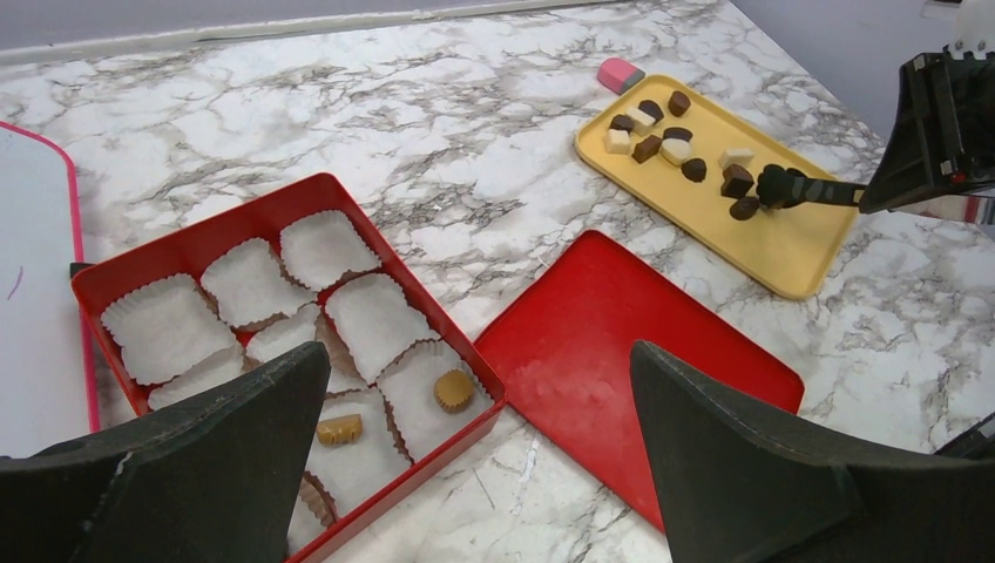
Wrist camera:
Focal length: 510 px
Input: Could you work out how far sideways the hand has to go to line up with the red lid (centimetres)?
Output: 9.9 centimetres right
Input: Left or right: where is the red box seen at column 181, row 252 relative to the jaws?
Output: Left
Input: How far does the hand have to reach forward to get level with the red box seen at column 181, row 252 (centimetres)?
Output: 19.1 centimetres
